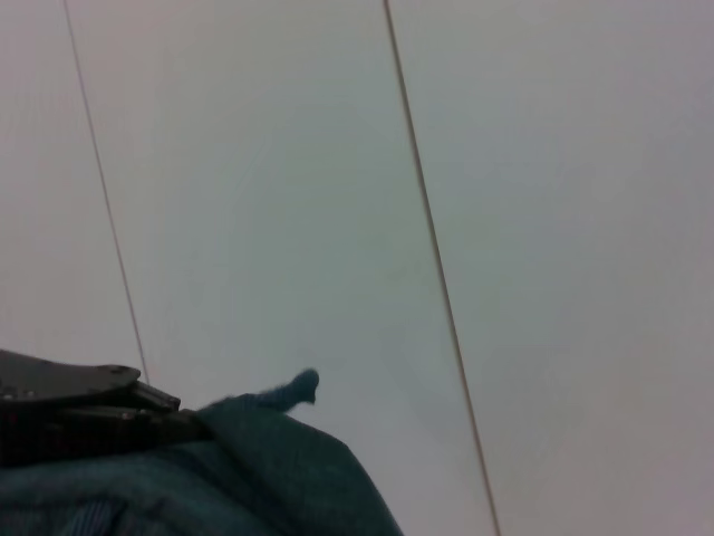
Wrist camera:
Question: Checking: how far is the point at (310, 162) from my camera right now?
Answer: 20.1 in

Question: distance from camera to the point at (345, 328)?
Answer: 20.4 in

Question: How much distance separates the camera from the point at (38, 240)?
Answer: 29.0 in

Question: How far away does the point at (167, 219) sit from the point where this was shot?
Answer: 24.2 in

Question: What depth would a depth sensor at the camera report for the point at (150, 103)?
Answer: 23.7 in

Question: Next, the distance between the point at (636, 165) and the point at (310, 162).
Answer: 9.2 in

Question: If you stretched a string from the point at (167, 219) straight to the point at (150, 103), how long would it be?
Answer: 4.1 in

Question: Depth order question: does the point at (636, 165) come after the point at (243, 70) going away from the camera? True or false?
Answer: False

